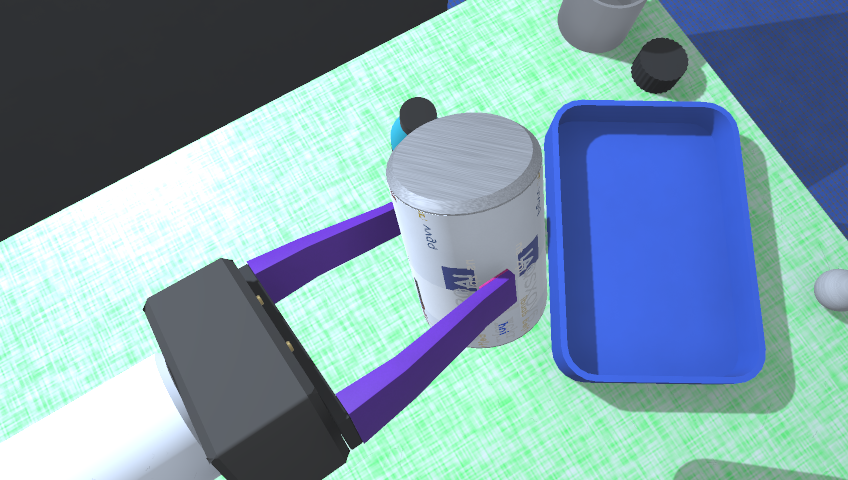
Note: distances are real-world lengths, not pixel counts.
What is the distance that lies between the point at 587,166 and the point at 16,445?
520 millimetres

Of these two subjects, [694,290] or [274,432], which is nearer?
[274,432]

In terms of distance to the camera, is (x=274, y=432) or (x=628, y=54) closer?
(x=274, y=432)

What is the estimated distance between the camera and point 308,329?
1.887ft

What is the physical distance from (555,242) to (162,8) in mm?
666

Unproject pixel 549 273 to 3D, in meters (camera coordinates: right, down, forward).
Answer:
(0.121, 0.032, 0.587)

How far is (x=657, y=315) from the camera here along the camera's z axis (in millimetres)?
578

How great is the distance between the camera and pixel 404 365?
26.0cm

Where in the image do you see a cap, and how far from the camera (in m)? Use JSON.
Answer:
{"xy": [659, 65], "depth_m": 0.617}

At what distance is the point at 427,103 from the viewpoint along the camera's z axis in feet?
1.60

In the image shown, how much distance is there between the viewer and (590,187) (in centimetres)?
61.0

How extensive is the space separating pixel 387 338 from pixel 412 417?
0.07 metres

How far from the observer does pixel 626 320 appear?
0.58m

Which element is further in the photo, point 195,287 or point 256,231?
point 256,231

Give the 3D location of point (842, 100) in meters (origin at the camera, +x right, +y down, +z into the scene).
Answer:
(1.058, -0.353, 1.541)

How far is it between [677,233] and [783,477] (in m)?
0.24

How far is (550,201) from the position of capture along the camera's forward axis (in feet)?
1.93

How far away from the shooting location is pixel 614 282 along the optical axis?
0.59 metres
